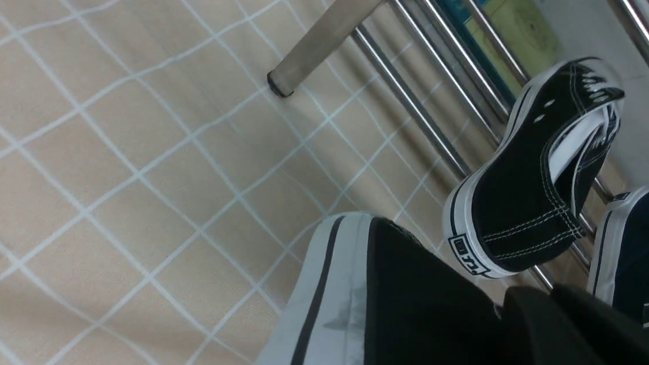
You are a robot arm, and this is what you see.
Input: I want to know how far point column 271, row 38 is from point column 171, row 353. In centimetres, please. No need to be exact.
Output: roughly 24 centimetres
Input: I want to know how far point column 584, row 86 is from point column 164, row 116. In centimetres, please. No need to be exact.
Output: roughly 28 centimetres
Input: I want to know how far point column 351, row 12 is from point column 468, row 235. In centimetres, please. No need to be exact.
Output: roughly 15 centimetres
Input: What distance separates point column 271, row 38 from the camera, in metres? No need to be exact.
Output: Somewhere near 0.41 metres.
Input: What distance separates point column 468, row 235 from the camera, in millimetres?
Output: Close to 322 millimetres.
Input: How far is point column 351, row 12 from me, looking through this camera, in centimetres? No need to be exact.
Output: 32 centimetres, roughly.
